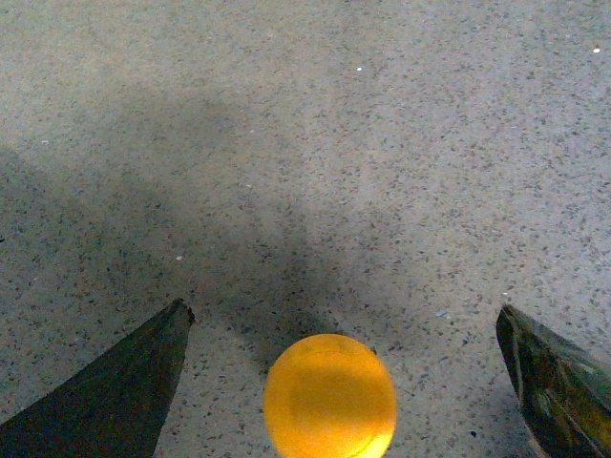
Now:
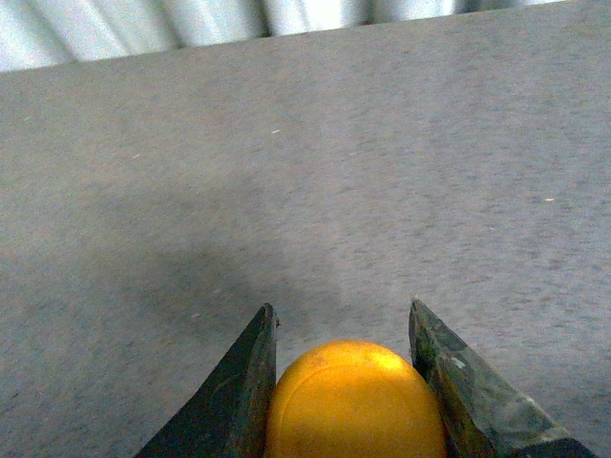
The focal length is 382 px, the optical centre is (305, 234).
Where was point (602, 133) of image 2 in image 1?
out of view
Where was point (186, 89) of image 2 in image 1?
out of view
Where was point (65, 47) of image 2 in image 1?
out of view
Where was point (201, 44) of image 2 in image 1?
out of view
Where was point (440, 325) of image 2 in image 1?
on the gripper
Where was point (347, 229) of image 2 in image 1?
[458, 115]
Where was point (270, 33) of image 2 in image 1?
out of view
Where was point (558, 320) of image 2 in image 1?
out of view
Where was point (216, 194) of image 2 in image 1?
[290, 46]
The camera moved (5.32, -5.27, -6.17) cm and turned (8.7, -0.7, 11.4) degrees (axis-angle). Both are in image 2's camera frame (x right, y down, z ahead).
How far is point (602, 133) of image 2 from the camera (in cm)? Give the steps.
Same point in image 1: out of view, so can't triangulate
Depth ≈ 32.7 cm
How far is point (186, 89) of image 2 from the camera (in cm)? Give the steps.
Same point in image 1: out of view, so can't triangulate
Depth ≈ 46.2 cm
